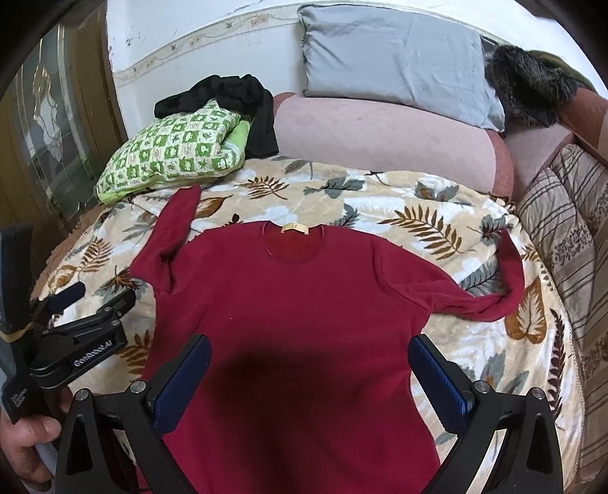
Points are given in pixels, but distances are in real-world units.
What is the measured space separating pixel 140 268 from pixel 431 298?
45.1cm

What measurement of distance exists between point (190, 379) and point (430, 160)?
626mm

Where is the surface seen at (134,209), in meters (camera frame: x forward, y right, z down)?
(0.530, -0.493, -0.174)

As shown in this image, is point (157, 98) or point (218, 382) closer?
point (218, 382)

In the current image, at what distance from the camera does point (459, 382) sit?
2.62 inches

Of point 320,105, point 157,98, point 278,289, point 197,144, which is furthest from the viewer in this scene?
point 157,98

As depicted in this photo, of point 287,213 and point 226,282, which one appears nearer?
point 226,282

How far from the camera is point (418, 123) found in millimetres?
474

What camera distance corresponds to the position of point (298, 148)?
0.552 metres

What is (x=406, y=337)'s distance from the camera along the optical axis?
0.250m

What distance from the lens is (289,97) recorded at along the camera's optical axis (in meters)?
0.594

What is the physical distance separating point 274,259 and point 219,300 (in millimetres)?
106

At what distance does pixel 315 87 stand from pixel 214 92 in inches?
12.06

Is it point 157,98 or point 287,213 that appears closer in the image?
point 287,213

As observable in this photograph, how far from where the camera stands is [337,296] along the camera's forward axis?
0.310 metres

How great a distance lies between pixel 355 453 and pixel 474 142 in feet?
2.347

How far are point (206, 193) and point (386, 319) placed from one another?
0.503 metres

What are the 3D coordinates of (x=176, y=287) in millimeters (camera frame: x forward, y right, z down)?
(311, -191, 25)

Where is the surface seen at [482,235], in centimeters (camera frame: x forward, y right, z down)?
(40.0, 38.3, -7.4)

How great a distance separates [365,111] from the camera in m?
0.500

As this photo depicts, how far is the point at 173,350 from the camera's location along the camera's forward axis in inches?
9.51

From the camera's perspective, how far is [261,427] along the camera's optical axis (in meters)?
0.205

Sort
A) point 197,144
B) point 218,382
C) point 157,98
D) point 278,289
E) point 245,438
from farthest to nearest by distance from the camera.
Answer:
point 157,98 > point 197,144 > point 278,289 > point 218,382 > point 245,438
